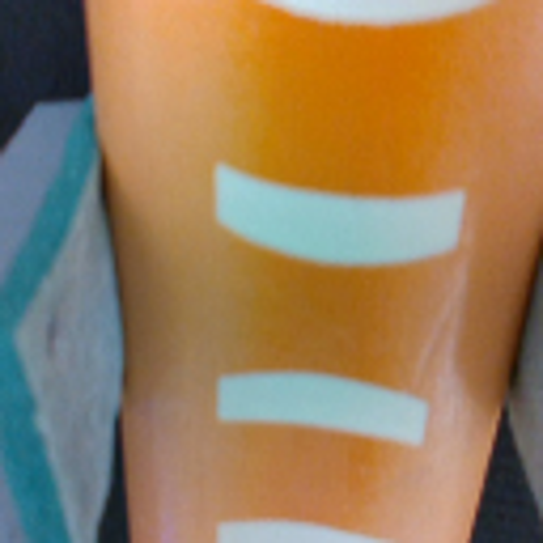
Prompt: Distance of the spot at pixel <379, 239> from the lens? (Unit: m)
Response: 0.069 m.

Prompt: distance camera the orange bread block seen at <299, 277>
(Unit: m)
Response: 0.071 m.

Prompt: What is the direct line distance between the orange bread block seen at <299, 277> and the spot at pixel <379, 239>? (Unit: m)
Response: 0.012 m.

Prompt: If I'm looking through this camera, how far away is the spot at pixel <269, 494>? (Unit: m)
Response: 0.087 m.

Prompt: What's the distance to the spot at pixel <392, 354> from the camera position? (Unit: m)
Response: 0.076 m.

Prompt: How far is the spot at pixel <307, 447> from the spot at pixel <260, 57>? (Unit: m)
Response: 0.046 m.

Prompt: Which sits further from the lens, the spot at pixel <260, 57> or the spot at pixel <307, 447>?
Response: The spot at pixel <307, 447>.

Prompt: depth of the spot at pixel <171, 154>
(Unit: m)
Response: 0.069 m.

